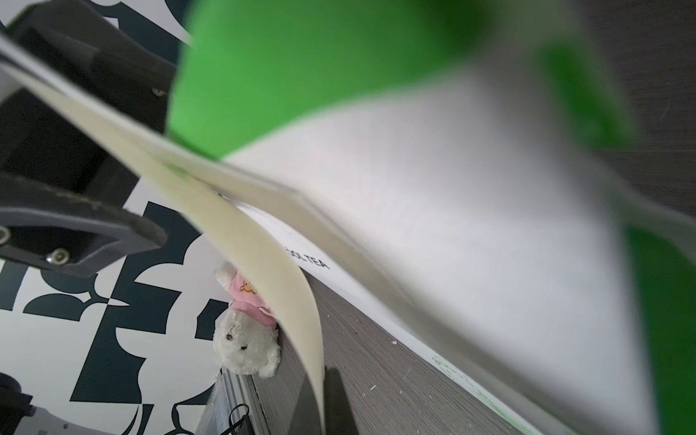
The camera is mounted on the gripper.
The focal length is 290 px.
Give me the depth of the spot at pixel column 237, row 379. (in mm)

Its depth is about 630 mm.

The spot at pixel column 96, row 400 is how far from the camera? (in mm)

It's about 607 mm away.

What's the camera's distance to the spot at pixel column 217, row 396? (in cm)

Looks like 68.1 cm.

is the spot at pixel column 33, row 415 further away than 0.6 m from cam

No

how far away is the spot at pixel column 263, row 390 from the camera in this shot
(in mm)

I'd estimate 541 mm.

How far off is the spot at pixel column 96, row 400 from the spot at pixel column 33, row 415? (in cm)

approx 43.4 cm

